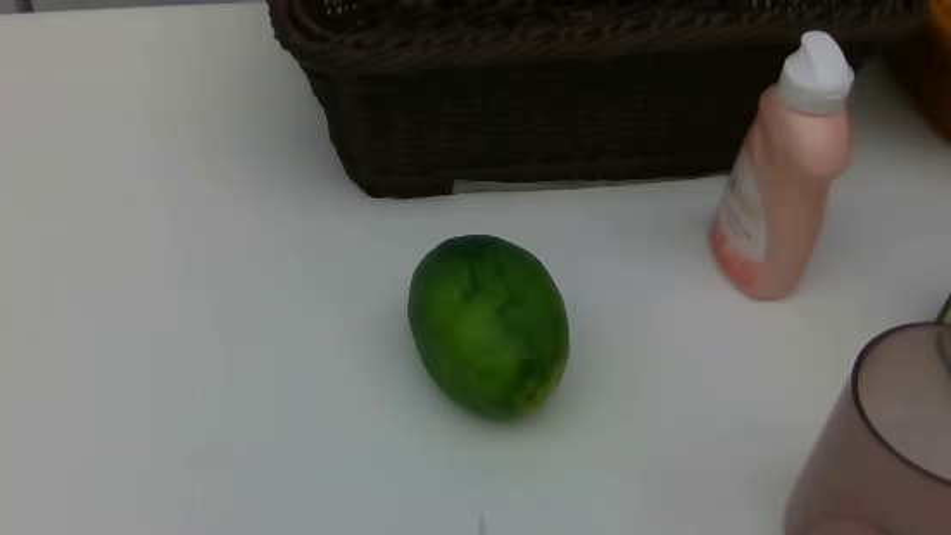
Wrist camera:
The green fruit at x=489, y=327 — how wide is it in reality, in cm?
6 cm

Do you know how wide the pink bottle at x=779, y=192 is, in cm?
4 cm

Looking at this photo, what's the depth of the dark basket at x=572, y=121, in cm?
50 cm

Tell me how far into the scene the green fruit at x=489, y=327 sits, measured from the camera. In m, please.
0.42 m

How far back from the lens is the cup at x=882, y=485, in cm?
34 cm

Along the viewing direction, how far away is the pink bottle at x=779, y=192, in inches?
18 in

